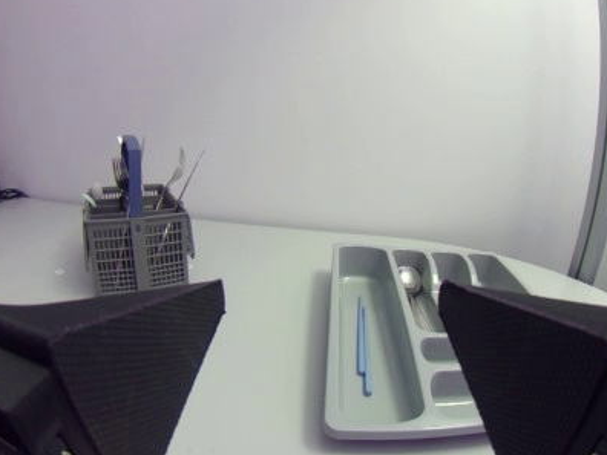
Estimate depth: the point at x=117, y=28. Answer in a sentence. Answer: From the lens, the point at x=117, y=28 is about 72.2 cm away.
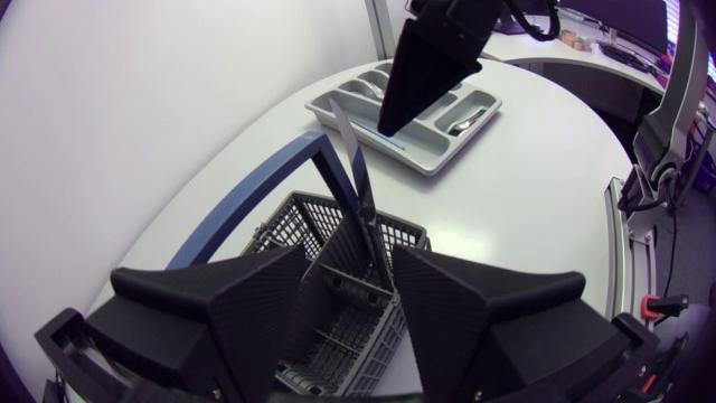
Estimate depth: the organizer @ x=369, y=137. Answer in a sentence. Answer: From the lens, the organizer @ x=369, y=137 is about 43.5 cm away.
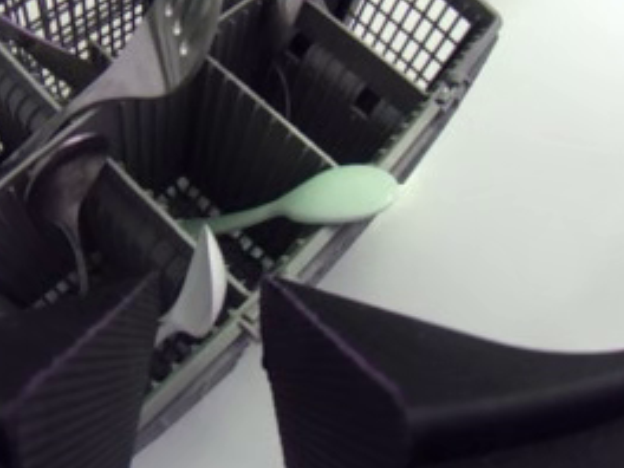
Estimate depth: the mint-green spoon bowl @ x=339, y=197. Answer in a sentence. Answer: From the lens, the mint-green spoon bowl @ x=339, y=197 is about 15.1 cm away.
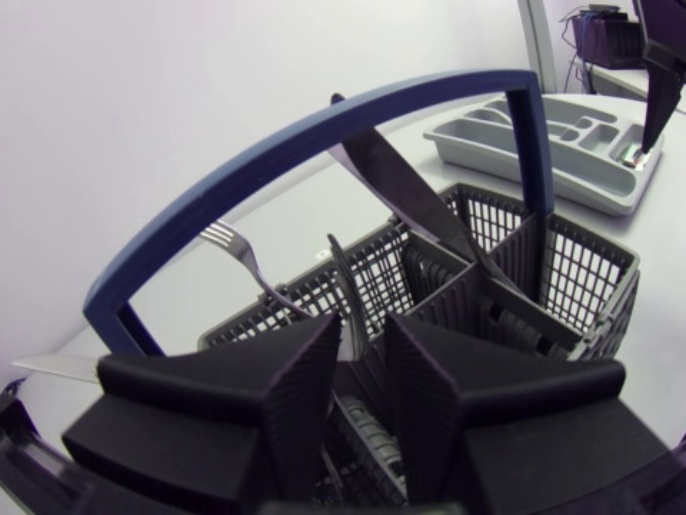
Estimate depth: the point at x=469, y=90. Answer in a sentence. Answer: From the lens, the point at x=469, y=90 is about 10.6 cm away.
